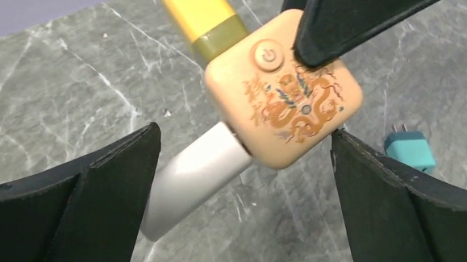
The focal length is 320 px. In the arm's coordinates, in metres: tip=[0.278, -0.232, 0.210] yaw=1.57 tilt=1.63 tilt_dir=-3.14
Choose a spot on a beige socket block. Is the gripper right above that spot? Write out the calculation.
Beige socket block: at (282, 106)
Where the gripper would land: (244, 134)
Offset right in the image ~ 0.016 m
Offset up in the image ~ 0.001 m
Image right, in the arm's axes = (cos(yaw), sin(yaw)) = (cos(1.57), sin(1.57)) = (0.001, 1.000)
Image up, in the arm's axes = (-sin(yaw), cos(yaw)) = (-1.000, 0.001)
Move = offset right * image right + offset up * image up = 0.016 * (0.001, 1.000) + 0.001 * (-1.000, 0.001) = (-0.001, 0.016) m
Target = tip + move = (0.278, -0.232) + (-0.001, 0.016) = (0.277, -0.216) m
Length of the move = sqrt((-0.001)**2 + 0.016**2) = 0.016 m
Lined up (within 0.02 m)? 0.016 < 0.02, so yes
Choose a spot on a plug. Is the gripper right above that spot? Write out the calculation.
Plug: at (407, 147)
Where the gripper would land: (244, 134)
Offset right in the image ~ 0.179 m
Offset up in the image ~ 0.112 m (as if seen from straight overhead; perspective puts the point's pixel below the landing spot)
Image right, in the arm's axes = (cos(yaw), sin(yaw)) = (cos(1.57), sin(1.57)) = (0.001, 1.000)
Image up, in the arm's axes = (-sin(yaw), cos(yaw)) = (-1.000, 0.001)
Move = offset right * image right + offset up * image up = 0.179 * (0.001, 1.000) + 0.112 * (-1.000, 0.001) = (-0.112, 0.179) m
Target = tip + move = (0.278, -0.232) + (-0.112, 0.179) = (0.166, -0.053) m
Length of the move = sqrt((-0.112)**2 + 0.179**2) = 0.211 m
Lined up (within 0.02 m)? 0.211 >= 0.02, so no
